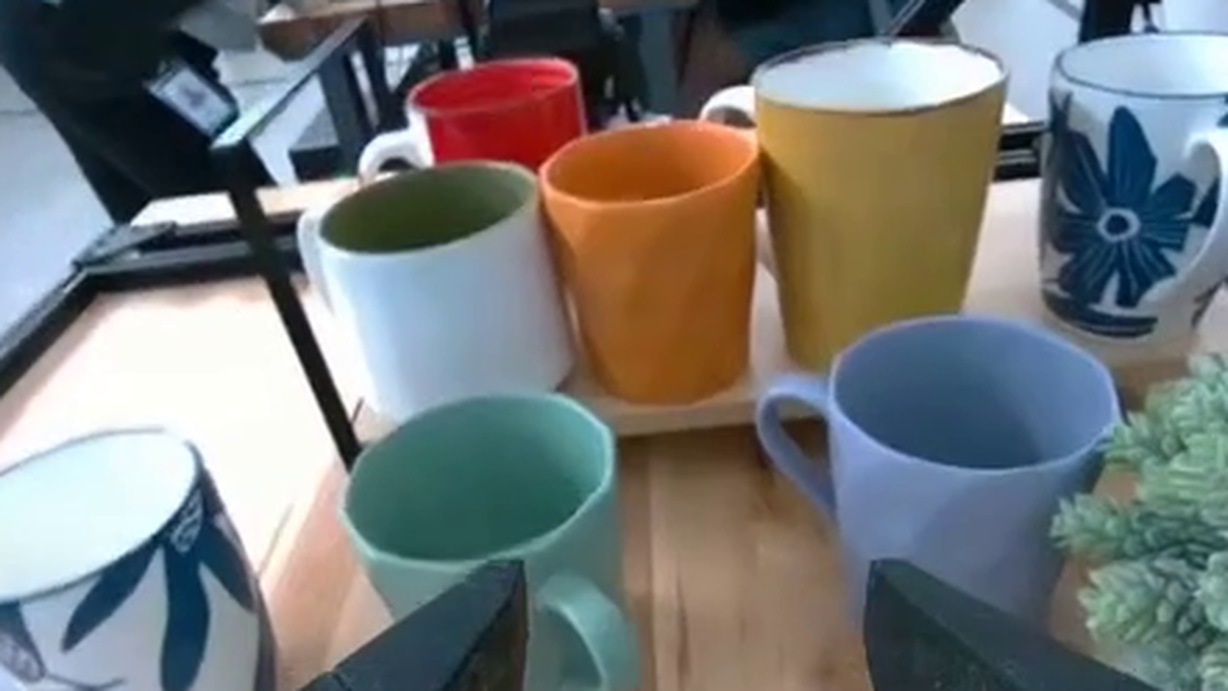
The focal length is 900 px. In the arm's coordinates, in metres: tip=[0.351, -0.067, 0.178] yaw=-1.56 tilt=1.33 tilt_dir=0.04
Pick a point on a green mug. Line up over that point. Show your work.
Green mug: pixel (483, 483)
Spot straight below the gripper: below the image
Error right in the image ~ -0.078 m
Error up in the image ~ 0.187 m
Image right, in the arm's axes = (cos(yaw), sin(yaw)) = (cos(-1.56), sin(-1.56)) = (0.011, -1.000)
Image up, in the arm's axes = (-sin(yaw), cos(yaw)) = (1.000, 0.011)
Move = error right * image right + error up * image up = -0.078 * (0.011, -1.000) + 0.187 * (1.000, 0.011) = (0.186, 0.080) m
Goal = tip + move = (0.351, -0.067) + (0.186, 0.080) = (0.537, 0.013) m
Distance to move = sqrt(0.186**2 + 0.080**2) = 0.202 m
Lined up before moving (within 0.02 m)? 0.202 >= 0.02, so no
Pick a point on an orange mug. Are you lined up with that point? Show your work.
Orange mug: pixel (636, 274)
Spot straight below the gripper: below the image
Error right in the image ~ -0.015 m
Error up in the image ~ 0.246 m
Image right, in the arm's axes = (cos(yaw), sin(yaw)) = (cos(-1.56), sin(-1.56)) = (0.011, -1.000)
Image up, in the arm's axes = (-sin(yaw), cos(yaw)) = (1.000, 0.011)
Move = error right * image right + error up * image up = -0.015 * (0.011, -1.000) + 0.246 * (1.000, 0.011) = (0.246, 0.018) m
Goal = tip + move = (0.351, -0.067) + (0.246, 0.018) = (0.597, -0.049) m
Distance to move = sqrt(0.246**2 + 0.018**2) = 0.247 m
Lined up (within 0.02 m)? 0.247 >= 0.02, so no
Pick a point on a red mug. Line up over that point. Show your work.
Red mug: pixel (494, 112)
Spot straight below the gripper: below the image
Error right in the image ~ -0.080 m
Error up in the image ~ 0.379 m
Image right, in the arm's axes = (cos(yaw), sin(yaw)) = (cos(-1.56), sin(-1.56)) = (0.011, -1.000)
Image up, in the arm's axes = (-sin(yaw), cos(yaw)) = (1.000, 0.011)
Move = error right * image right + error up * image up = -0.080 * (0.011, -1.000) + 0.379 * (1.000, 0.011) = (0.378, 0.084) m
Goal = tip + move = (0.351, -0.067) + (0.378, 0.084) = (0.729, 0.017) m
Distance to move = sqrt(0.378**2 + 0.084**2) = 0.387 m
Lined up before moving (within 0.02 m)? 0.387 >= 0.02, so no
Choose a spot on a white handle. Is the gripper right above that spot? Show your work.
White handle: pixel (394, 146)
Spot straight below the gripper: below the image
Error right in the image ~ -0.131 m
Error up in the image ~ 0.371 m
Image right, in the arm's axes = (cos(yaw), sin(yaw)) = (cos(-1.56), sin(-1.56)) = (0.011, -1.000)
Image up, in the arm's axes = (-sin(yaw), cos(yaw)) = (1.000, 0.011)
Move = error right * image right + error up * image up = -0.131 * (0.011, -1.000) + 0.371 * (1.000, 0.011) = (0.370, 0.135) m
Goal = tip + move = (0.351, -0.067) + (0.370, 0.135) = (0.721, 0.068) m
Distance to move = sqrt(0.370**2 + 0.135**2) = 0.394 m
Lined up (within 0.02 m)? 0.394 >= 0.02, so no
